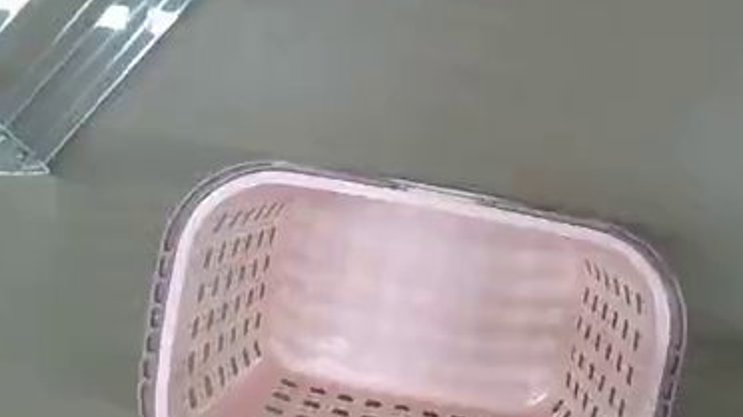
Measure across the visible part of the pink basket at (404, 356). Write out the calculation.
Real span ≈ 29.7 cm
Edge pixels: (152, 310), (669, 404)
Span in pixels = √((669 - 152)² + (404 - 310)²) = 525 px
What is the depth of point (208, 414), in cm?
48.9
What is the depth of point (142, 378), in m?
0.440
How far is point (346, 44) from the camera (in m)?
0.590
